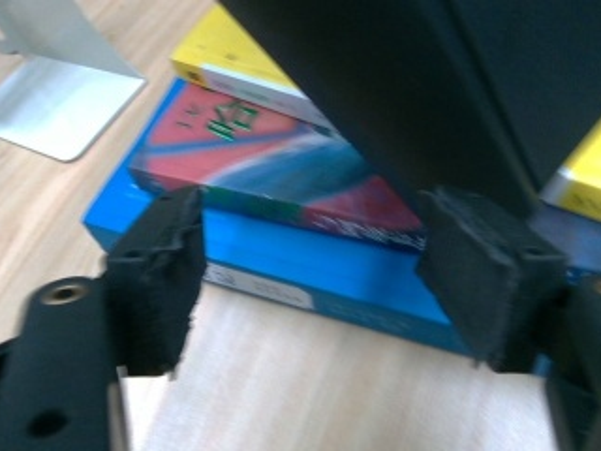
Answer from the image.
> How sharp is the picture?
Rather blurry and soft
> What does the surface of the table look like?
It is pale with a light wood-grain pattern.
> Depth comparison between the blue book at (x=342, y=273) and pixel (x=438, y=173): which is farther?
Of the blue book at (x=342, y=273) and pixel (x=438, y=173), the more distant from the viewpoint is the blue book at (x=342, y=273).
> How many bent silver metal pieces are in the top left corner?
One
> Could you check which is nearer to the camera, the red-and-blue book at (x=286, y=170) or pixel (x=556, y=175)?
Between the red-and-blue book at (x=286, y=170) and pixel (x=556, y=175), the lens is nearest to pixel (x=556, y=175).
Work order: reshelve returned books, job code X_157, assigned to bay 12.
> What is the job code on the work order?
X_157
